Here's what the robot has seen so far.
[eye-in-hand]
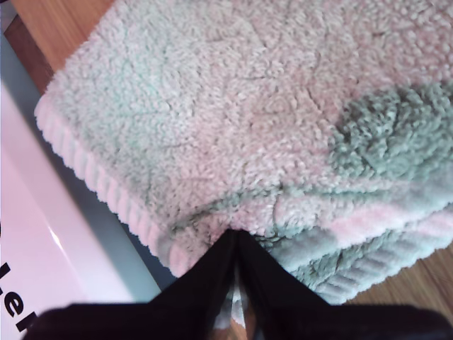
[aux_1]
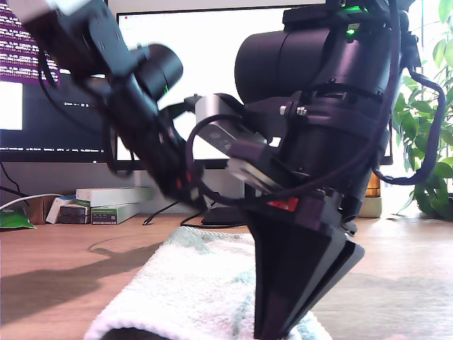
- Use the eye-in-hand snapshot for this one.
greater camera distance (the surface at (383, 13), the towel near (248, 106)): towel near (248, 106)
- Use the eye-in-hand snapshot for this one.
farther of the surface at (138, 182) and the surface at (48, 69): surface at (48, 69)
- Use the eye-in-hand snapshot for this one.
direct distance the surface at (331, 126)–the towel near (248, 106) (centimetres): 3.1
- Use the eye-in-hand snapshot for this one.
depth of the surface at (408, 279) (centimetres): 11.1
